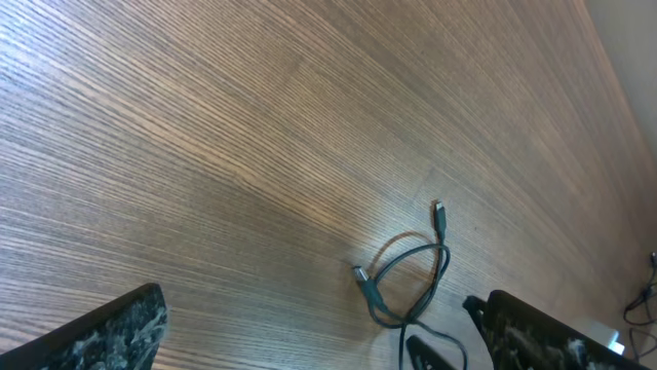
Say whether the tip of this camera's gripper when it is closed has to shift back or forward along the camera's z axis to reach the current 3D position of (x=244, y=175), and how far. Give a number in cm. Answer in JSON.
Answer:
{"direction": "forward", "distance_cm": 13.6}

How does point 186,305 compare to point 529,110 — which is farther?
point 529,110

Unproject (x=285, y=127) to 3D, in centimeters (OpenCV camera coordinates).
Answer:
(-3.1, -4.2, 23.9)

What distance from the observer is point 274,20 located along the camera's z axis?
22.1 cm

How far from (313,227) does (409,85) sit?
0.147 metres

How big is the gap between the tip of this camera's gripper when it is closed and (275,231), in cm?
16.1

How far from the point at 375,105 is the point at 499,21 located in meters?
0.174

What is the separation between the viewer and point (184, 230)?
8.57 inches

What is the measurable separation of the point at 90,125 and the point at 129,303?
0.147 m

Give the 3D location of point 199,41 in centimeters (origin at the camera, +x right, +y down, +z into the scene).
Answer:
(-7.9, -8.8, 20.1)

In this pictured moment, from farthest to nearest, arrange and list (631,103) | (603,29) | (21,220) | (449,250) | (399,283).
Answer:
(631,103), (603,29), (449,250), (399,283), (21,220)

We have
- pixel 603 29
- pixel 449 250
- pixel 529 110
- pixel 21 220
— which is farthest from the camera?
pixel 603 29

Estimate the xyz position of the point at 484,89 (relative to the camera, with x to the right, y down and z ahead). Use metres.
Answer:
(0.158, -0.098, 0.338)

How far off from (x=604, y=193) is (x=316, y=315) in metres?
0.527

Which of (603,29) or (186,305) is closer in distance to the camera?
(186,305)

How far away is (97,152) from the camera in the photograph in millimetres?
186

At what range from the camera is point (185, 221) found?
217 mm

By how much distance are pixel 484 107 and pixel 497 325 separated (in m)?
0.303

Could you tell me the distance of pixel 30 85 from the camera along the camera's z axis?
167 millimetres

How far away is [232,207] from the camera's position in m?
0.231

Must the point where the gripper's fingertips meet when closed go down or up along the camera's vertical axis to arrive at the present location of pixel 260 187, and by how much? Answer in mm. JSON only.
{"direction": "up", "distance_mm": 33}

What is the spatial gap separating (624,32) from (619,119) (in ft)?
0.472

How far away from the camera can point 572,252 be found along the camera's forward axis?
514 millimetres

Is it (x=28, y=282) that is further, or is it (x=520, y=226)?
(x=520, y=226)

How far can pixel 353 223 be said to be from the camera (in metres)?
0.287

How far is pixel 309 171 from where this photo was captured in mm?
256

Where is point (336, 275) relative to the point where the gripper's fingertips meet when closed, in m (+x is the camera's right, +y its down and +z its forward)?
(0.007, 0.044, 0.193)
